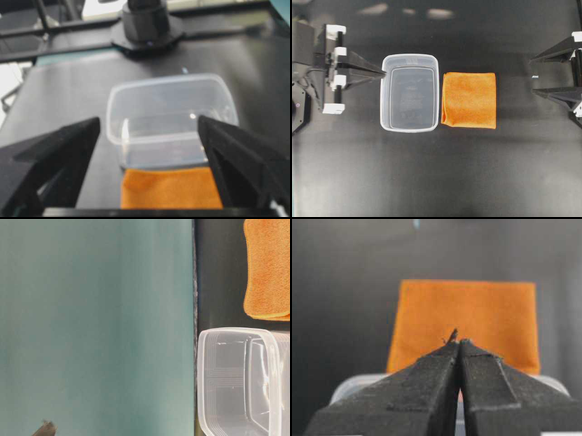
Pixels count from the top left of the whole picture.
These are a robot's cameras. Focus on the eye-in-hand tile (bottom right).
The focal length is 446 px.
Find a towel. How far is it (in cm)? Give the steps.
Position in the image: (465, 317)
Endpoints: (394, 326), (537, 328)
Span in pixels = √((537 - 394)² + (328 - 326)²) = 143 px
True span ≈ 16.4 cm
Depth = focal length · true span / span in pixels = 446 · 16.4 / 143 = 51.1 cm
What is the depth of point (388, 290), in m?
0.541
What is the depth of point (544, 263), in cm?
55.8
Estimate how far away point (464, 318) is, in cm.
51.1
